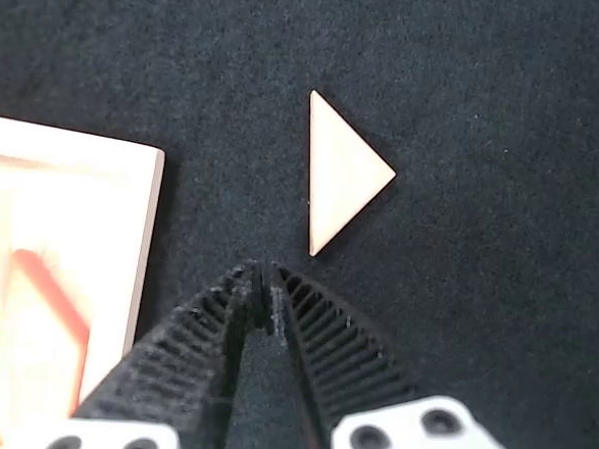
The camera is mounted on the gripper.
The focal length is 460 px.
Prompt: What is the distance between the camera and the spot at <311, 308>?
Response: Its depth is about 114mm.

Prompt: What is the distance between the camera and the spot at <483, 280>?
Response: Its depth is about 149mm.

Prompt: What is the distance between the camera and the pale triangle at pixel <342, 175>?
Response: Its depth is about 137mm.

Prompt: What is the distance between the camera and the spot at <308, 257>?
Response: Its depth is about 146mm.

